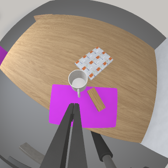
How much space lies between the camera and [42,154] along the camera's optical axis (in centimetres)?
77.2

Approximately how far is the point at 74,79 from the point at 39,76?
24.8 centimetres

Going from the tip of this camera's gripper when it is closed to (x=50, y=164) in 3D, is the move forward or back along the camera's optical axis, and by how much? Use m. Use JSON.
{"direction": "back", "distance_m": 0.102}

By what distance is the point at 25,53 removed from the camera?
20.34 inches

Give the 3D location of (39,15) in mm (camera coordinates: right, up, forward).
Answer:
(-914, 1435, 944)

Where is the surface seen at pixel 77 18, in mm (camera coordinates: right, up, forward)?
(-57, 727, 642)

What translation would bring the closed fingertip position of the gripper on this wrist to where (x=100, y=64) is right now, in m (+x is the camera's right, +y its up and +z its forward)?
(0.118, 0.163, 0.342)

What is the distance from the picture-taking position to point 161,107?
34.8 cm

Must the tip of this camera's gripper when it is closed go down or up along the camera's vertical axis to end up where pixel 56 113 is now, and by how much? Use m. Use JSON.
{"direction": "down", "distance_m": 0.135}

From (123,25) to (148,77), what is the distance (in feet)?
7.012

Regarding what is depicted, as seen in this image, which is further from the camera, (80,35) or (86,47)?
(80,35)

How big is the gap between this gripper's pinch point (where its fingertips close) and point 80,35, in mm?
621

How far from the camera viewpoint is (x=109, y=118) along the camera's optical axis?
1.320ft

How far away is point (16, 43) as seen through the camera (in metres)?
0.564

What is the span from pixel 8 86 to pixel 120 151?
250.3 cm

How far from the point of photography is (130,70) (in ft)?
1.587

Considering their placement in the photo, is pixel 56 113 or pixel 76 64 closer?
pixel 56 113

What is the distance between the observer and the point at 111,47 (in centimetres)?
53.3

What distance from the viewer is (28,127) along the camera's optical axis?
90.5cm

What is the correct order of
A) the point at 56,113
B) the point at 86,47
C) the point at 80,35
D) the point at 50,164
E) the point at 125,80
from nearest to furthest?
the point at 50,164 → the point at 56,113 → the point at 125,80 → the point at 86,47 → the point at 80,35

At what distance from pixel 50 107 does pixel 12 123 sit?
4.629 feet

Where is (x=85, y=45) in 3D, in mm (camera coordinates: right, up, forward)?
(13, 287, 528)

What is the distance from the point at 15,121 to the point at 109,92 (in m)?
1.641

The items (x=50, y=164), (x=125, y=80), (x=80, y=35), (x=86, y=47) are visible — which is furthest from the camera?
(x=80, y=35)

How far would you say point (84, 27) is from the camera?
0.595 meters

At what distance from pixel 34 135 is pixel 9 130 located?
2.396 feet
